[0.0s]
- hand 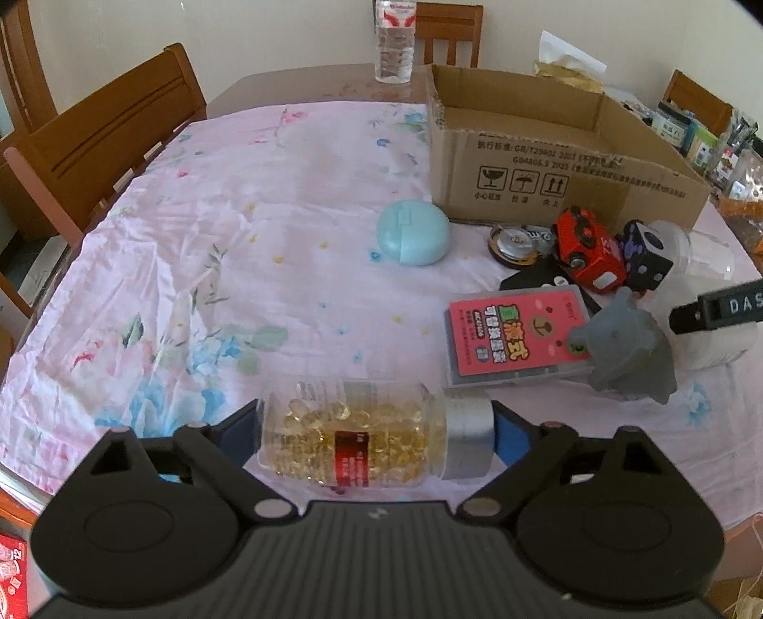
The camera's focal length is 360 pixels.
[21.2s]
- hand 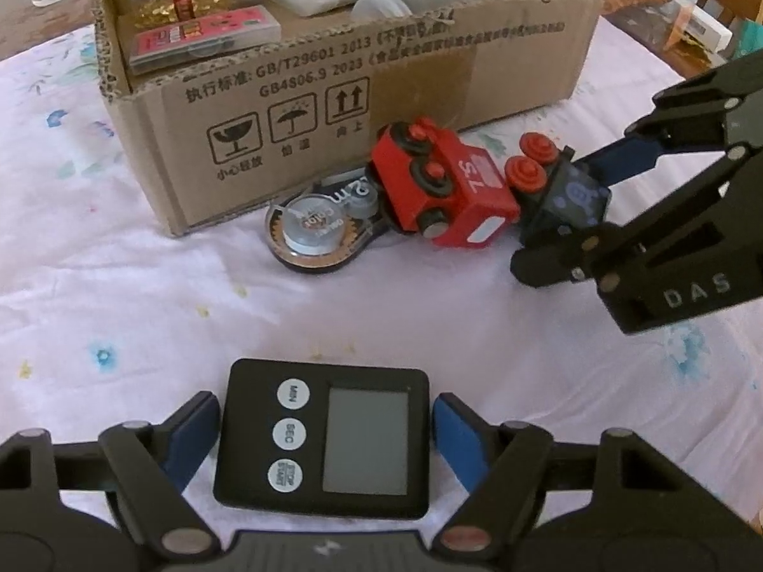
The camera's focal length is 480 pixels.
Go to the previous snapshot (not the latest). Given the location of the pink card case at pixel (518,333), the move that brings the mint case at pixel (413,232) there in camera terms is 5.2 centimetres to the right, 6.3 centimetres down and 4.1 centimetres back.
